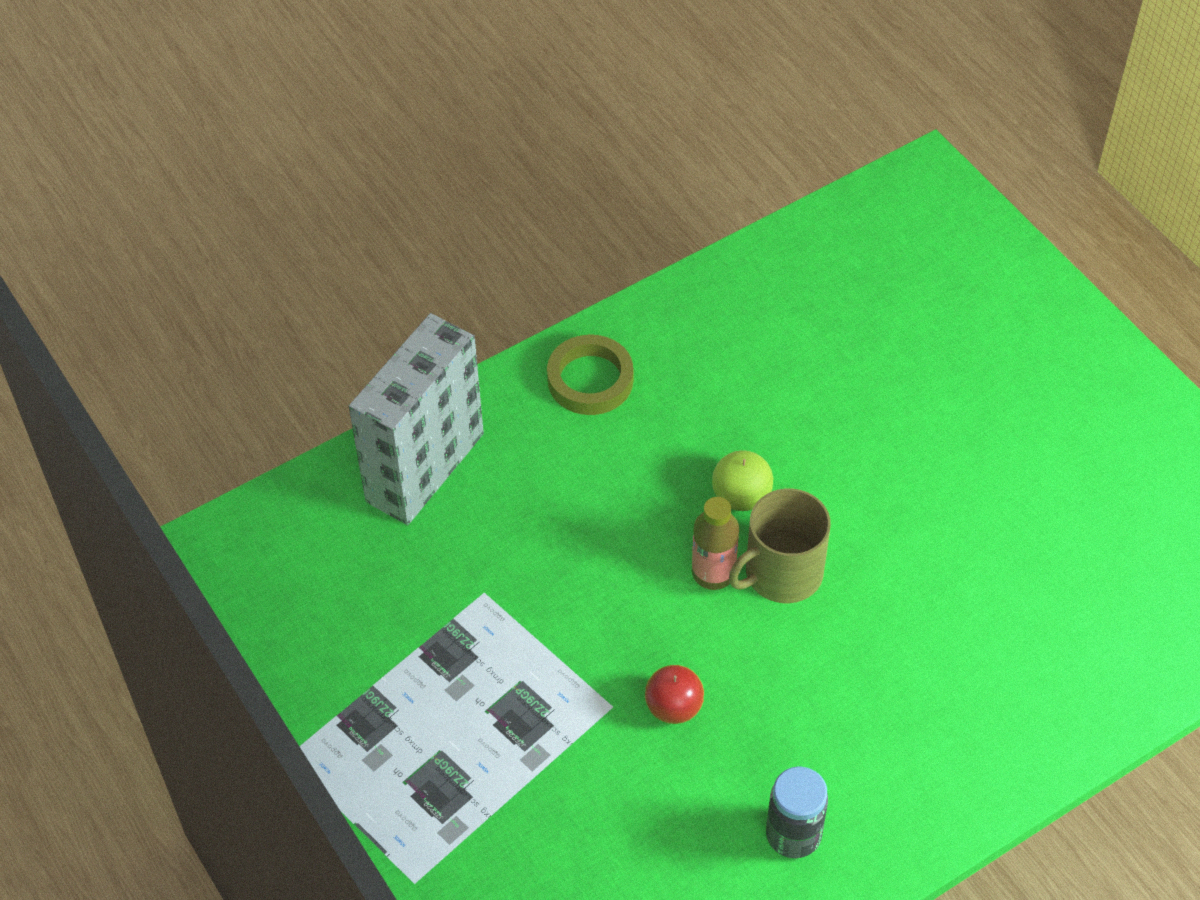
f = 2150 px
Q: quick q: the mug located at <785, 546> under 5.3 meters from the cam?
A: yes
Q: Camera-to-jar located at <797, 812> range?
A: 2.20 meters
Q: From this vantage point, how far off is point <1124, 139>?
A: 3.73 meters
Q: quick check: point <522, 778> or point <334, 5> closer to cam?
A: point <522, 778>
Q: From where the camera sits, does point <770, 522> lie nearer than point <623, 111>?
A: yes
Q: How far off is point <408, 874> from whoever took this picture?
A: 2.28 meters
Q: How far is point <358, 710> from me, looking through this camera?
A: 2.39 meters
